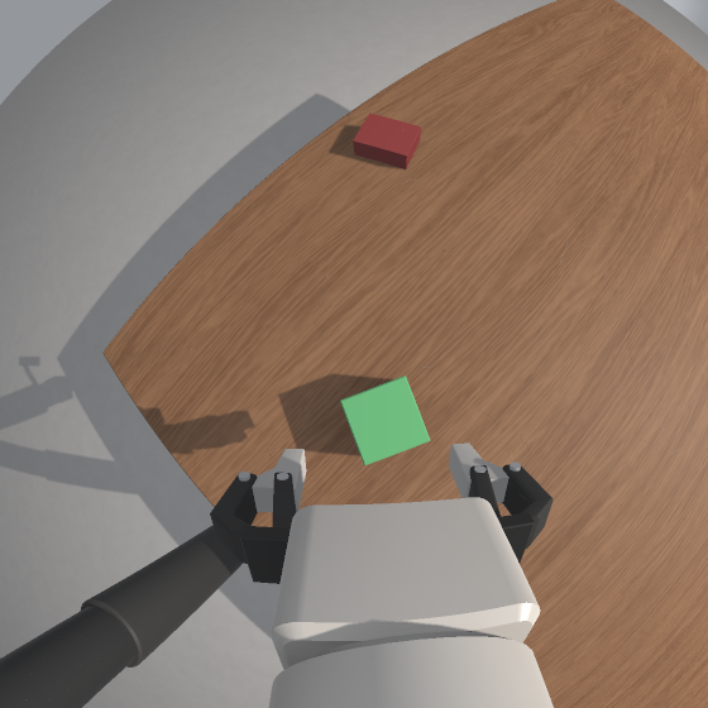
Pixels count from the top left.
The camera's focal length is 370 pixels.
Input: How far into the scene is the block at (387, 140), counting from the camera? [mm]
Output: 287
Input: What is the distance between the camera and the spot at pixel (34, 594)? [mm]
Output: 1071
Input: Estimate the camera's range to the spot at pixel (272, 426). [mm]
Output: 282
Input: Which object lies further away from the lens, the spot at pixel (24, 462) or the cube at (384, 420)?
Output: spot at pixel (24, 462)
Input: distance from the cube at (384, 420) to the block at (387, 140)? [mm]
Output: 239
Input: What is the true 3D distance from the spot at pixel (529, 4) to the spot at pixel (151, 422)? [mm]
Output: 2727
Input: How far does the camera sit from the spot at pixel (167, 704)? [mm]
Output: 950
